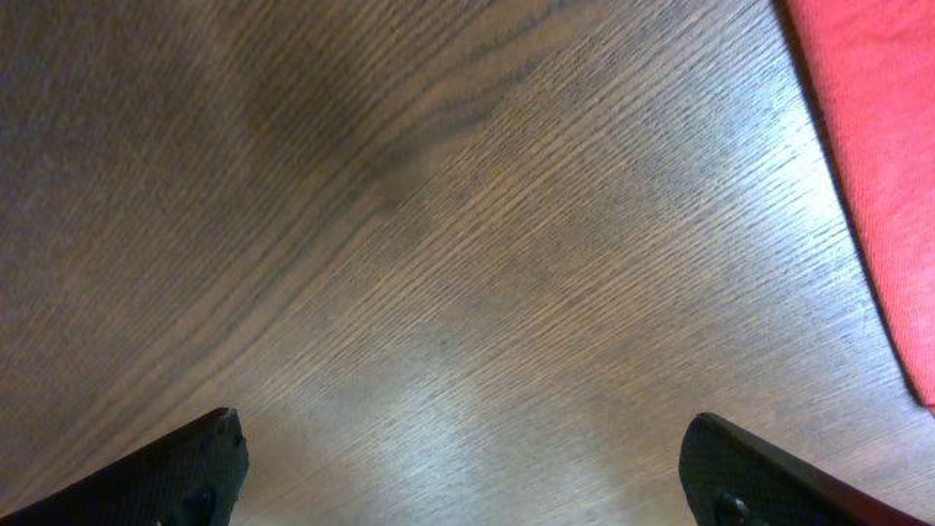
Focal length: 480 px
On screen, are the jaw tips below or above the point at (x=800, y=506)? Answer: In the photo, the jaw tips are above the point at (x=800, y=506).
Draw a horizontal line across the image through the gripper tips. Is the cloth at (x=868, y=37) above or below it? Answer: The cloth at (x=868, y=37) appears above the gripper tips in the image.
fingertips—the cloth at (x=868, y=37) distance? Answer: The cloth is 146mm away.
